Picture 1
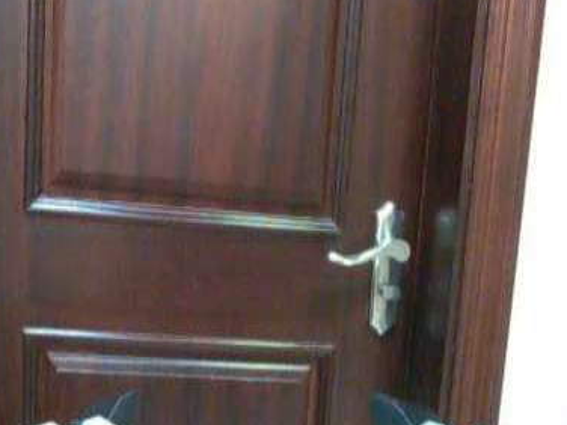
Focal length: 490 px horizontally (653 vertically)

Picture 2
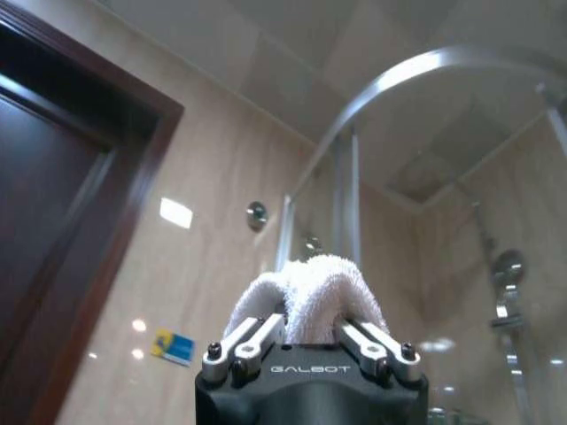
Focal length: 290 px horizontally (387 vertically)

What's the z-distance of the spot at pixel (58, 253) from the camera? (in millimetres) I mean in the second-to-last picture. About 638 mm.
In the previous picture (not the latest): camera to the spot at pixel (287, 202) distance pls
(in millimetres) The spot at pixel (287, 202) sits about 703 mm away.
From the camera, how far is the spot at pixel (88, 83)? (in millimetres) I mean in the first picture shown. 638 mm.
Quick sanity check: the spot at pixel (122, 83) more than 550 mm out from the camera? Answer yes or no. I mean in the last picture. yes
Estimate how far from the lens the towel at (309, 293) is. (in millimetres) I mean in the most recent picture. The camera is 178 mm from the towel at (309, 293).
